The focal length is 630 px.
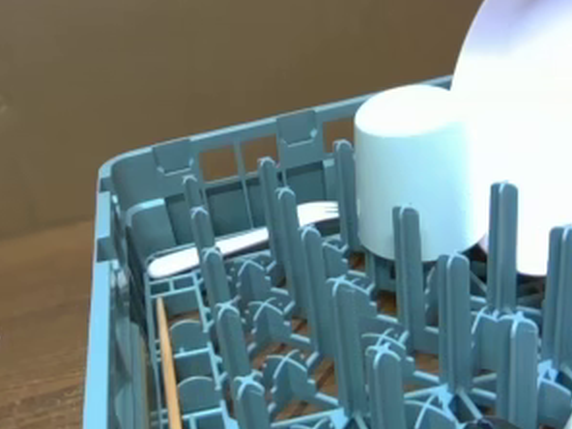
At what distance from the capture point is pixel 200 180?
0.487m

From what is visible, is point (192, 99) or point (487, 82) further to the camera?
point (192, 99)

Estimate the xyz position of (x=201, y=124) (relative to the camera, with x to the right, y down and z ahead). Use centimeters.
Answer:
(-8.1, -8.6, 59.8)

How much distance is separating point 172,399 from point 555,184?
0.256 meters

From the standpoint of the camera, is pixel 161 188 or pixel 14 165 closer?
pixel 161 188

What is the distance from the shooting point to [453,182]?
0.386m

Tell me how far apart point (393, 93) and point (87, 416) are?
11.22 inches

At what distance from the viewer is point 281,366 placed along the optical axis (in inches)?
13.53

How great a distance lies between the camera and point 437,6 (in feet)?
1.961

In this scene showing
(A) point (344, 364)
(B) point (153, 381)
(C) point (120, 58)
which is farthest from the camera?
(C) point (120, 58)

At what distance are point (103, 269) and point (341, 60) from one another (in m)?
0.364

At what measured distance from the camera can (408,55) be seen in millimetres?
611

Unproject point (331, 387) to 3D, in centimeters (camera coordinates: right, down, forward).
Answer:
(2.4, 9.7, 36.2)

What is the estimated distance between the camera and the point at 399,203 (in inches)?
15.25

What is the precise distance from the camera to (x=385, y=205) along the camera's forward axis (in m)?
0.392

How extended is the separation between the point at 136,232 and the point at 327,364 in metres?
0.173

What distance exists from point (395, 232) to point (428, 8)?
0.308m

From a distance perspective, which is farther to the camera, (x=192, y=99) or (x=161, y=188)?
(x=192, y=99)

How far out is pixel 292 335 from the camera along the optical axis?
0.400 metres

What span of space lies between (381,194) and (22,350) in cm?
27.4

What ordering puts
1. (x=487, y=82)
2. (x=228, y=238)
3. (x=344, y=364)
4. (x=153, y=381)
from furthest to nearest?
(x=228, y=238)
(x=487, y=82)
(x=153, y=381)
(x=344, y=364)

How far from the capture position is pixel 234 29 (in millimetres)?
568

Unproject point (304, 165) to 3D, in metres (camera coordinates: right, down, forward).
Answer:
(0.012, -0.038, 0.492)
